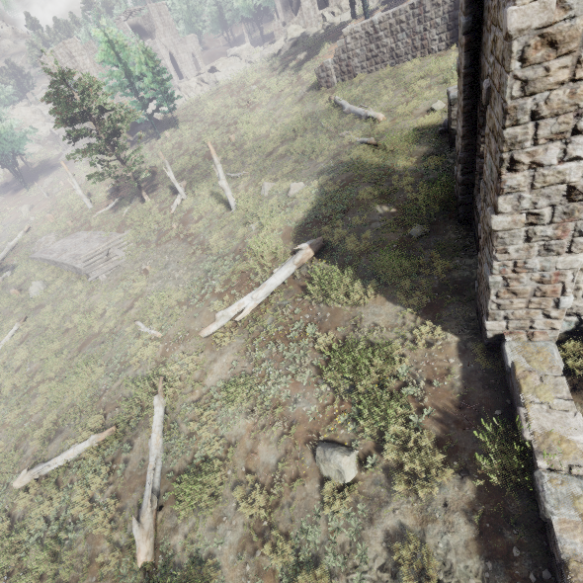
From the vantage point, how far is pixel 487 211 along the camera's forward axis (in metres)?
5.47

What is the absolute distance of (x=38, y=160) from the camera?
59.3 m

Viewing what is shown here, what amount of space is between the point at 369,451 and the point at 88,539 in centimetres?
756

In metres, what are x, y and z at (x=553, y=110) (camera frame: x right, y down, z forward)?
(3.29, -2.27, 4.06)

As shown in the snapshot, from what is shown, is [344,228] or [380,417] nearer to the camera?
[380,417]

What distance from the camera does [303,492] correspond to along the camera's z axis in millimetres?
6981

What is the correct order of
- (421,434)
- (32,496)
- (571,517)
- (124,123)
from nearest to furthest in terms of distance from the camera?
(571,517) < (421,434) < (32,496) < (124,123)

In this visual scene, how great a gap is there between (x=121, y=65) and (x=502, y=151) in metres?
39.8

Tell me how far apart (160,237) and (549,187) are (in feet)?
67.3

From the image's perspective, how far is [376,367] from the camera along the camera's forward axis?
748cm

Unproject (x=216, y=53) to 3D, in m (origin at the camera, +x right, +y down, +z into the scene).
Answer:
(-15.87, -50.36, 68.46)

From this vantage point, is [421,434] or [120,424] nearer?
[421,434]

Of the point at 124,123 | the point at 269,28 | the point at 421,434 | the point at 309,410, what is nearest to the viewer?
the point at 421,434

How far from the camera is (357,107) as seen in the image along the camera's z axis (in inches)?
768

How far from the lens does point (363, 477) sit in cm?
673

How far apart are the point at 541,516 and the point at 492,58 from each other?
6802mm

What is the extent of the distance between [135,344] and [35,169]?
63.4m

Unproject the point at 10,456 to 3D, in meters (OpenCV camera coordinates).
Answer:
(-10.62, 6.23, 11.71)

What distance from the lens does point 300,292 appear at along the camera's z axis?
36.2ft

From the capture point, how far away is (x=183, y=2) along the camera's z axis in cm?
7765

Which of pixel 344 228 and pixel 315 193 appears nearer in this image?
pixel 344 228

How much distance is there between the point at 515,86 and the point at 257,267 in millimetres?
9278

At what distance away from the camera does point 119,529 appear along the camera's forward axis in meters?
7.90
